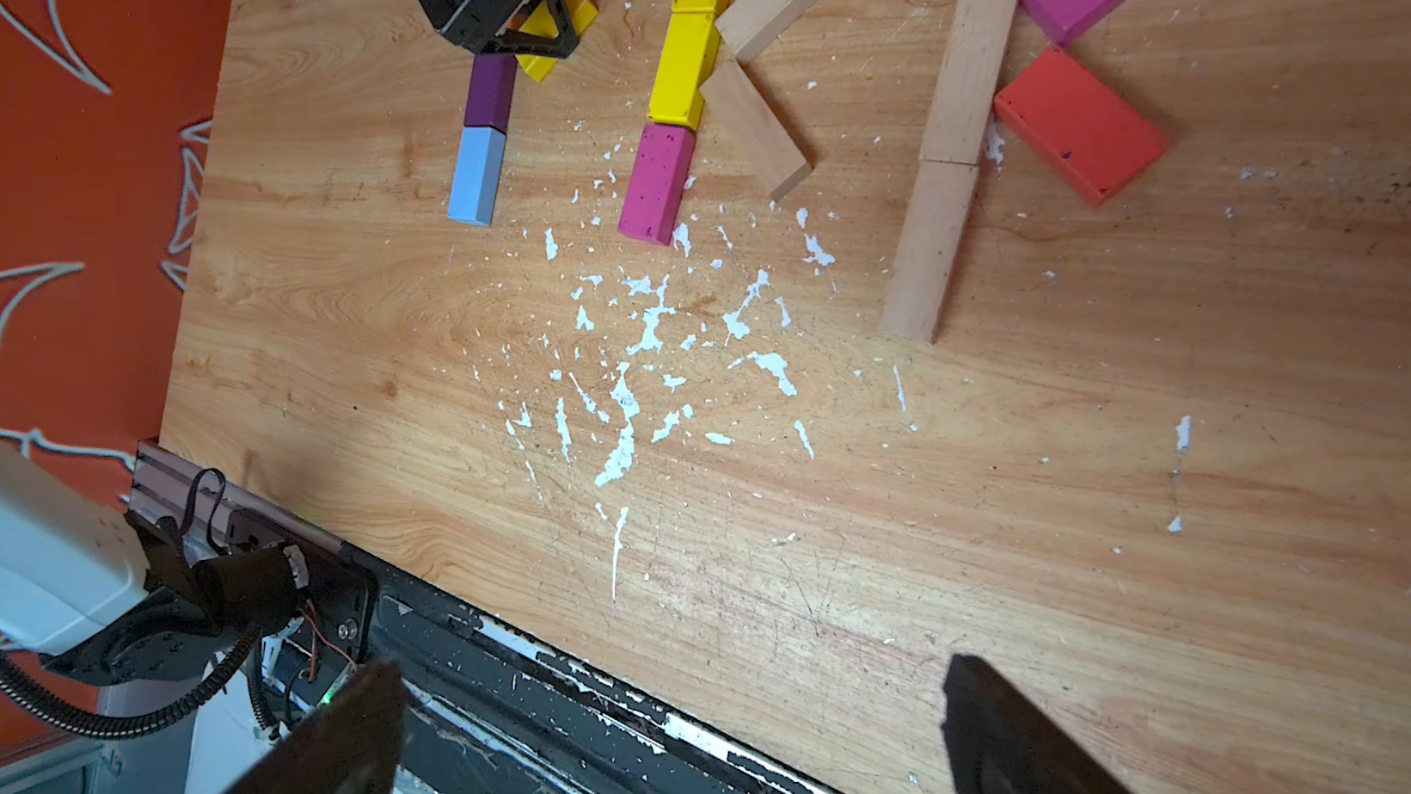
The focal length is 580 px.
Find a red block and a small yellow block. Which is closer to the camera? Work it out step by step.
Red block: at (1063, 110), depth ~ 24.1 cm
Small yellow block: at (690, 39), depth ~ 32.9 cm
Compare the depths: 24.1 < 32.9
Closer to the camera: red block
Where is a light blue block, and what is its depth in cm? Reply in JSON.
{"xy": [478, 171], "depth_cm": 39.9}
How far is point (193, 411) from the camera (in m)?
0.57
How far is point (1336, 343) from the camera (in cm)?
20.9
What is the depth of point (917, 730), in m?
0.26
